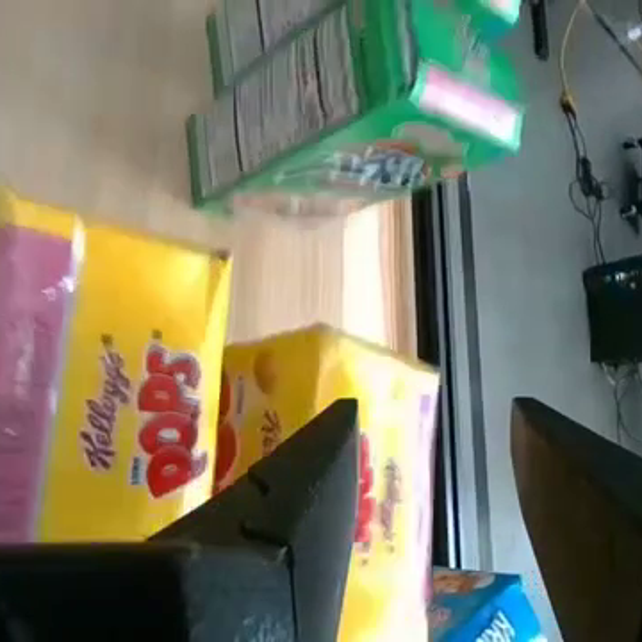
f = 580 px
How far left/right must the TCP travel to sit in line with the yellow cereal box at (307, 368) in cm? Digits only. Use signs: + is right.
-2.9

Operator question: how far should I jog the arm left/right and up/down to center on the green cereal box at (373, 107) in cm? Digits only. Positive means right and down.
[-1.6, -5.4]

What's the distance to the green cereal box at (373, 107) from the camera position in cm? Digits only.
17.8

